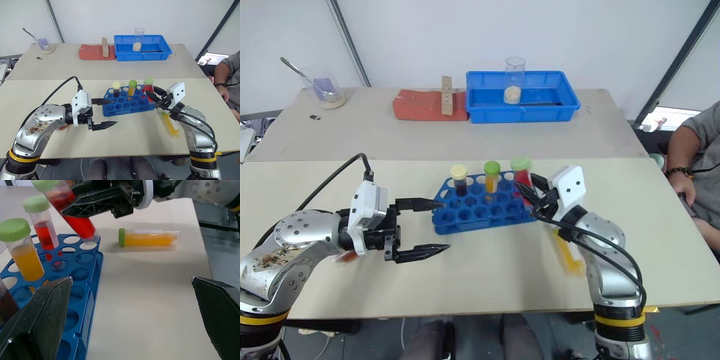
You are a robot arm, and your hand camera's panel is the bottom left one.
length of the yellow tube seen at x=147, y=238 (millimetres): 112
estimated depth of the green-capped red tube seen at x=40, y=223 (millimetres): 256
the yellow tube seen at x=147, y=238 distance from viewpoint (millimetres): 344
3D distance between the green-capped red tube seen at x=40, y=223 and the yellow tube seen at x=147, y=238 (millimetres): 188
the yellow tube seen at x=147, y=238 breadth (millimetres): 32
